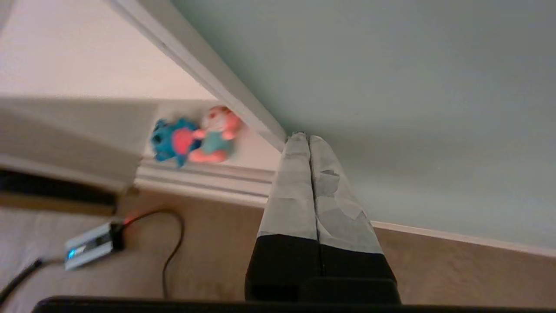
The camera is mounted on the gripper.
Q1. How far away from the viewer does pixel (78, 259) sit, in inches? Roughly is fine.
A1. Approximately 38 inches

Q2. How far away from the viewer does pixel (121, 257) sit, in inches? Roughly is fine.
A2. Approximately 39 inches

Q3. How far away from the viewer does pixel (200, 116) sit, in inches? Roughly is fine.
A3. Approximately 36 inches

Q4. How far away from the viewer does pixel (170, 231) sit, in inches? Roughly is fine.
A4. Approximately 38 inches

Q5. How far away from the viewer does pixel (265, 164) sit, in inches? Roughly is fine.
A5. Approximately 33 inches

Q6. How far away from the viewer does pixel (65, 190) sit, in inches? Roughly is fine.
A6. Approximately 36 inches

